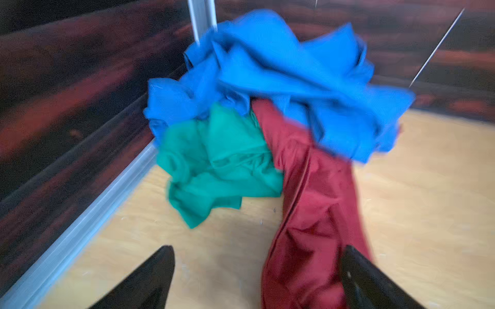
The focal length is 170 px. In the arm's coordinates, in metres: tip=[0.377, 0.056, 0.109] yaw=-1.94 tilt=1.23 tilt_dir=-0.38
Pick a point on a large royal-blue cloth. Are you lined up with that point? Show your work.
Large royal-blue cloth: pixel (281, 72)
Where the gripper would land, going straight down: (245, 288)
Gap right in the picture ≈ 0.044 m
Gap up in the picture ≈ 0.189 m
Picture right, in the arm's axes = (cos(yaw), sin(yaw)) = (cos(-1.94), sin(-1.94)) = (-0.361, -0.933)
Picture up, in the arm's axes = (-sin(yaw), cos(yaw)) = (0.933, -0.361)
Move = gap right × picture right + gap up × picture up = 0.044 × (-0.361, -0.933) + 0.189 × (0.933, -0.361) = (0.160, -0.109) m
New position = tip + move = (0.377, 0.056) + (0.160, -0.109) = (0.537, -0.053) m
Length of the move = √(0.160² + (-0.109)²) = 0.194 m
Lined up (within 0.02 m)? 0.194 ≥ 0.02, so no
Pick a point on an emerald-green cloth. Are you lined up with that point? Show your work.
Emerald-green cloth: pixel (219, 160)
Where the gripper would land, going straight down: (245, 288)
Gap right in the picture ≈ -0.033 m
Gap up in the picture ≈ 0.122 m
Picture right, in the arm's axes = (cos(yaw), sin(yaw)) = (cos(-1.94), sin(-1.94)) = (-0.361, -0.933)
Picture up, in the arm's axes = (-sin(yaw), cos(yaw)) = (0.933, -0.361)
Move = gap right × picture right + gap up × picture up = -0.033 × (-0.361, -0.933) + 0.122 × (0.933, -0.361) = (0.126, -0.013) m
New position = tip + move = (0.377, 0.056) + (0.126, -0.013) = (0.503, 0.043) m
Length of the move = √(0.126² + (-0.013)²) = 0.127 m
Lined up (within 0.02 m)? 0.127 ≥ 0.02, so no
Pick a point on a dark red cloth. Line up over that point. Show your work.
Dark red cloth: pixel (316, 200)
Where the gripper would land, going straight down: (245, 288)
Gap right in the picture ≈ 0.080 m
Gap up in the picture ≈ 0.071 m
Picture right, in the arm's axes = (cos(yaw), sin(yaw)) = (cos(-1.94), sin(-1.94)) = (-0.361, -0.933)
Picture up, in the arm's axes = (-sin(yaw), cos(yaw)) = (0.933, -0.361)
Move = gap right × picture right + gap up × picture up = 0.080 × (-0.361, -0.933) + 0.071 × (0.933, -0.361) = (0.037, -0.100) m
New position = tip + move = (0.377, 0.056) + (0.037, -0.100) = (0.414, -0.044) m
Length of the move = √(0.037² + (-0.100)²) = 0.107 m
Lined up to begin with (within 0.02 m)? 0.107 ≥ 0.02, so no
